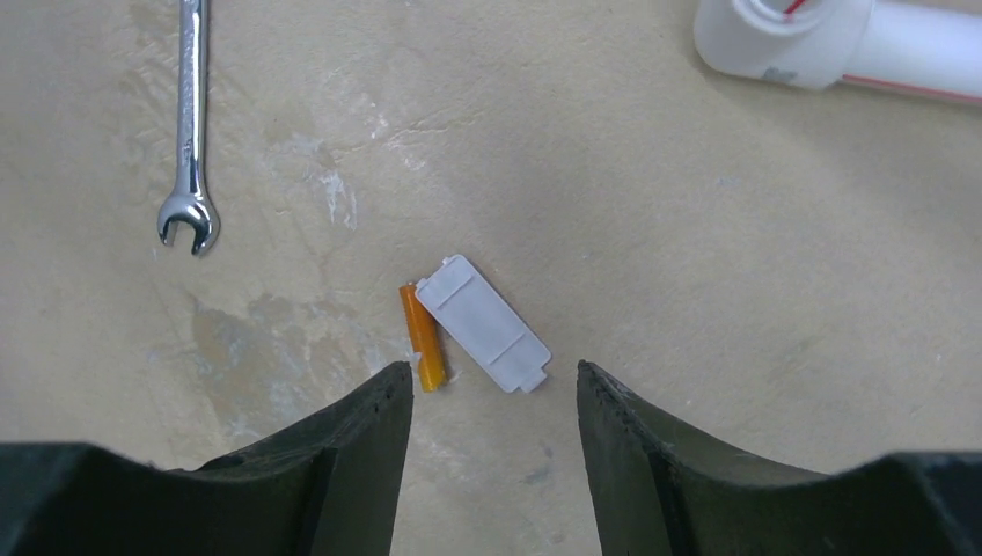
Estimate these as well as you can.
How far away from the fingertips is the cover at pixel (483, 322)? -> 5.0 cm
I want to know how far the pipe is from the camera. -> 15.3 cm
What distance lies between the wrench and the tips of the gripper? -> 16.1 cm
Estimate the camera's range to the battery. -> 19.7 cm
